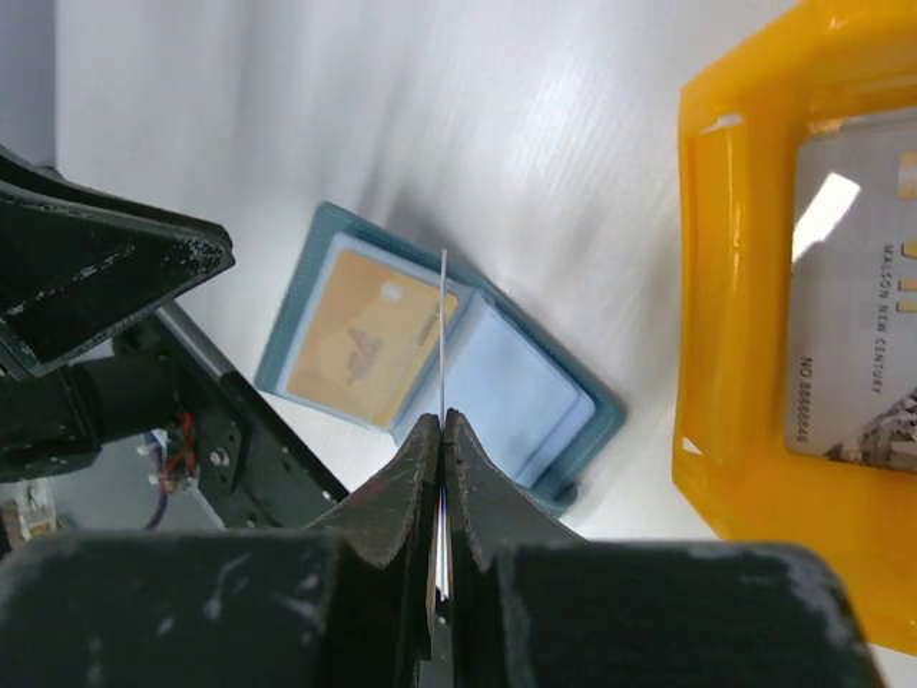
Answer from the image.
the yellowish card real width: 5.4 centimeters.
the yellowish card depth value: 24.9 centimeters.
